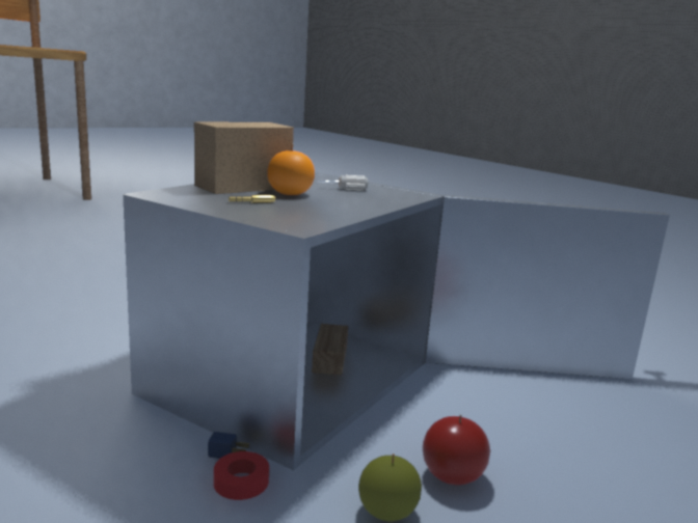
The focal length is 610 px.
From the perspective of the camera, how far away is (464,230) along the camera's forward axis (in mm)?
949

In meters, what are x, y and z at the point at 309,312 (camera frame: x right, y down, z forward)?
(-0.074, 0.095, 1.127)

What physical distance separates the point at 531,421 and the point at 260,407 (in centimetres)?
39.5

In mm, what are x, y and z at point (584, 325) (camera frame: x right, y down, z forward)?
(387, 105, 983)

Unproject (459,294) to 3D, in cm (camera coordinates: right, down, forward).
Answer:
(18.0, 5.3, 98.0)

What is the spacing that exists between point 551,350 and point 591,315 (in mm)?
87

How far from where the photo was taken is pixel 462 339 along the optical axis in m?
1.003

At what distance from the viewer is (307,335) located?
1.072 meters

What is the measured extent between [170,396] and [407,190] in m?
0.465

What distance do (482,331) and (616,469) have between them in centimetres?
30.2

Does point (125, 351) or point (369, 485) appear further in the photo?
point (125, 351)

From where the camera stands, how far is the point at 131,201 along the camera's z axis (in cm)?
78.2

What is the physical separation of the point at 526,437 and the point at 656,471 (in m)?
0.167

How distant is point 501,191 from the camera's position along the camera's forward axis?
2.727 meters

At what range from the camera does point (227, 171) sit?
2.729 ft

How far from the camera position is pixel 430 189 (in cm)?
264.7

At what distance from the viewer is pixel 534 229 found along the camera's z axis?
941 mm

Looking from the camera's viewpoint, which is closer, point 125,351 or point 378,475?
point 378,475

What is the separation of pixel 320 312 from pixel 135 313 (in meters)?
0.369

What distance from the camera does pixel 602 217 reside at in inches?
36.58
